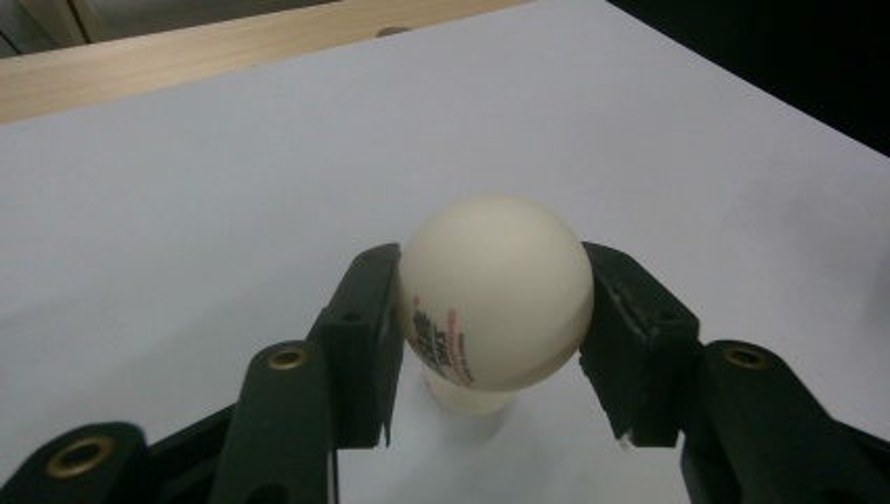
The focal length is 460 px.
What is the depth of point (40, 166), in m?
0.226
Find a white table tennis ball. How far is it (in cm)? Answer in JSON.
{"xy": [496, 278], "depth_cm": 6.5}
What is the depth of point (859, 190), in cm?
36.3
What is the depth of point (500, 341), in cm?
6.6
